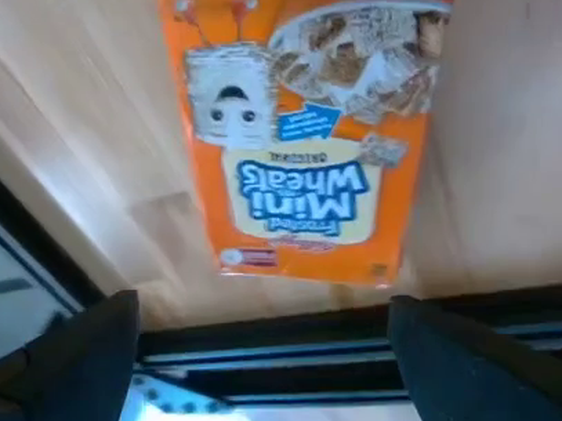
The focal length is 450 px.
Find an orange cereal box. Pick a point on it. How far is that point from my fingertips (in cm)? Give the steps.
Where the fingertips would meet: at (266, 311), depth ≈ 11.0 cm
Orange cereal box: at (305, 55), depth ≈ 12.3 cm
Ahead = object depth − fingertip depth = 12.3 − 11.0 = 1.3 cm
Right of the fingertips ≈ 1.2 cm
Down from the fingertips ≈ -6.8 cm
Total distance = √(ahead² + right² + down²) = √(1.3² + 1.2² + (-6.8)²) = 7.0 cm
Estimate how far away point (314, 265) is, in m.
0.19
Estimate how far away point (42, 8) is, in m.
0.17
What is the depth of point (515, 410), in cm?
6.6
